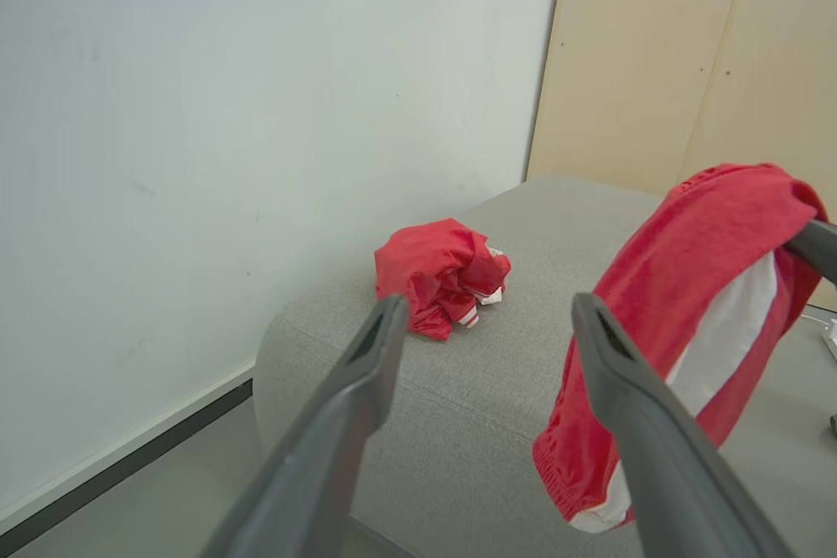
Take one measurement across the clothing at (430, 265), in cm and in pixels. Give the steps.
Physical span ≈ 13.9 cm
Edges: (398, 231), (478, 314)
Span in the image = √((478 - 398)² + (314 - 231)²) = 115 px
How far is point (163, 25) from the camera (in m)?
0.49
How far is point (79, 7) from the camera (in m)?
0.42
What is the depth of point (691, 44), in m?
1.14
